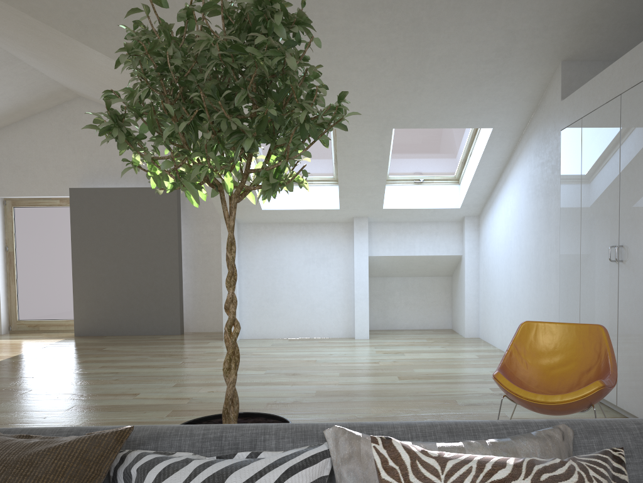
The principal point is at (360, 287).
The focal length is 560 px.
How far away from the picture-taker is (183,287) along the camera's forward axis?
28.9ft

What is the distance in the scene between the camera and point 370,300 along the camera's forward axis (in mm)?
8871

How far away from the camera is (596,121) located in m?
4.22

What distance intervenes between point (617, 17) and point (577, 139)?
0.98 meters

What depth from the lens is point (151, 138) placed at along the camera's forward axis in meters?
1.92

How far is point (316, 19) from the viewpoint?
4412mm

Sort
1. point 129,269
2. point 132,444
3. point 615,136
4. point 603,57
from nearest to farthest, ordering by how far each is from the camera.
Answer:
point 132,444 → point 615,136 → point 603,57 → point 129,269

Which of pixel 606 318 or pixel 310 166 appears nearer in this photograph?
pixel 606 318

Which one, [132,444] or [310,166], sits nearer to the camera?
[132,444]

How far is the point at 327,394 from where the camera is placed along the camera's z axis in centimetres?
469

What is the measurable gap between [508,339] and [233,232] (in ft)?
17.1

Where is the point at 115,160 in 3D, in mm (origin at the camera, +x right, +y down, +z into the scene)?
(-3806, -1988, 8685)

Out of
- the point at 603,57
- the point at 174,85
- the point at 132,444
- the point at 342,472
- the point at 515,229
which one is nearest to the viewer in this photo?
the point at 342,472

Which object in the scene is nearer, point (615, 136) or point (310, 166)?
point (615, 136)

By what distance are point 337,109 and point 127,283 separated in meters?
7.51

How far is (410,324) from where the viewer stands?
351 inches

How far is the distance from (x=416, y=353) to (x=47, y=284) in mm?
6206

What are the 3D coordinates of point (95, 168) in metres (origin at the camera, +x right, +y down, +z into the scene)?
(-4.12, -1.86, 8.68)

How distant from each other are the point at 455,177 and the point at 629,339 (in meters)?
4.23

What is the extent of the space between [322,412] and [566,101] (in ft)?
10.9

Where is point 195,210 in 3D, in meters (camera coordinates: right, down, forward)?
(-2.58, -1.20, 8.75)

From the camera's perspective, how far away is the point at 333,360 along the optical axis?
20.6 feet

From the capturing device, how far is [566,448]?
1378mm
